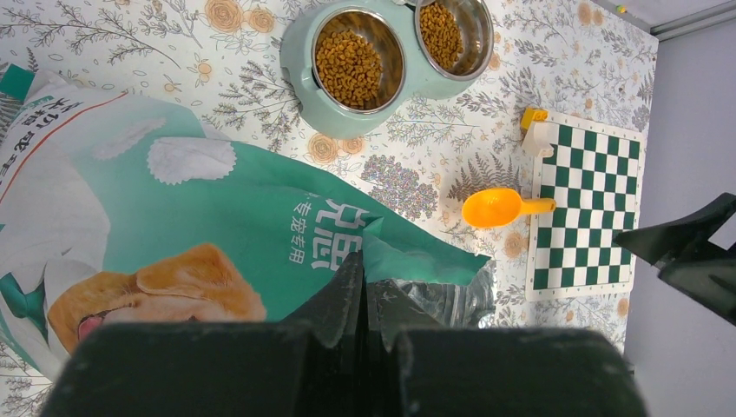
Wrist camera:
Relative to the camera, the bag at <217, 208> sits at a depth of 18cm.
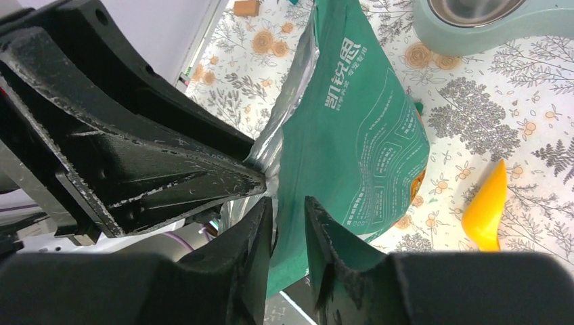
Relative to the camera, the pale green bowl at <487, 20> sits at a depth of 36cm.
